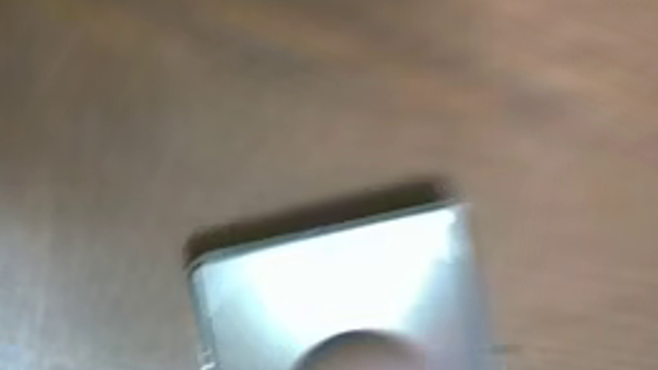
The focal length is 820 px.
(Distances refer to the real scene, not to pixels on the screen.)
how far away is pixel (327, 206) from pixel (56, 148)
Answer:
Roughly 76 millimetres.
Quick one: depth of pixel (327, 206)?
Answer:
Roughly 233 millimetres.
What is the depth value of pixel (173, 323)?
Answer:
Roughly 220 millimetres.
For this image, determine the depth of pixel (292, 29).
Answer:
Roughly 230 millimetres.
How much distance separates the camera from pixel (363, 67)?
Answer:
Roughly 237 millimetres.
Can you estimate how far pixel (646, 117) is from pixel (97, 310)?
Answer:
Roughly 172 millimetres.
